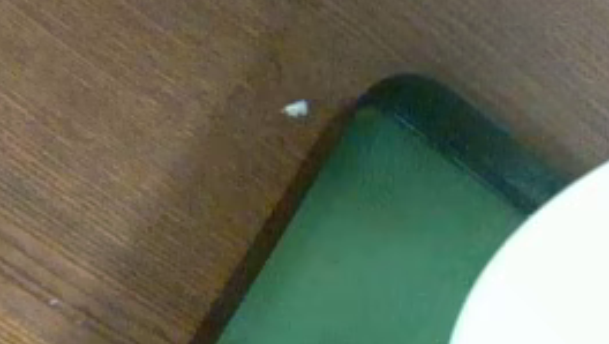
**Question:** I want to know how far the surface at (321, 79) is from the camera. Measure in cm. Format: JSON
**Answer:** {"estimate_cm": 32.8}

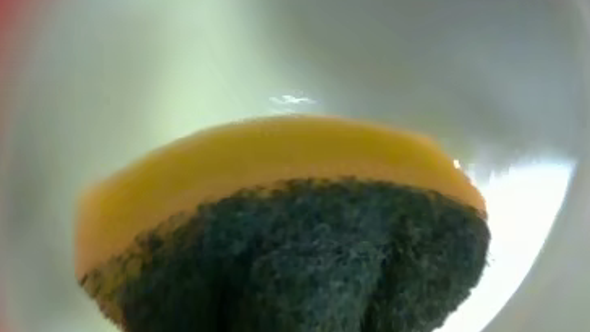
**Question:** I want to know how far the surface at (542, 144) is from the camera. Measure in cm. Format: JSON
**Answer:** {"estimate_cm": 16.1}

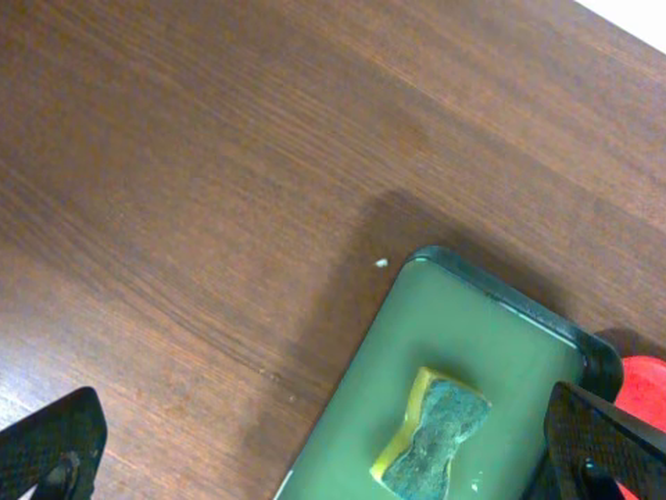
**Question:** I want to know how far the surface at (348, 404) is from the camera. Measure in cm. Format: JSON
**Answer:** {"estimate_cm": 35.3}

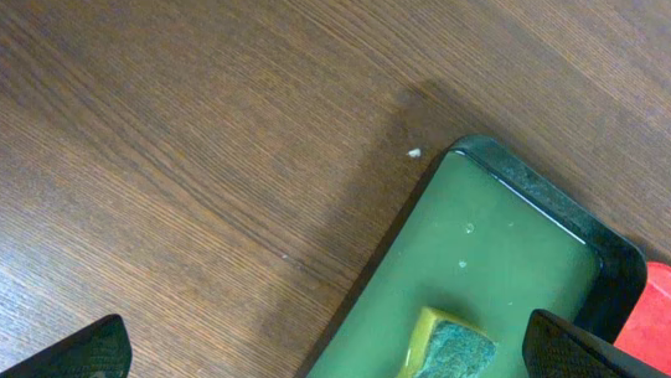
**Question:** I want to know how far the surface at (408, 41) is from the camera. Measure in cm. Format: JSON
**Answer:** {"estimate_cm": 32.1}

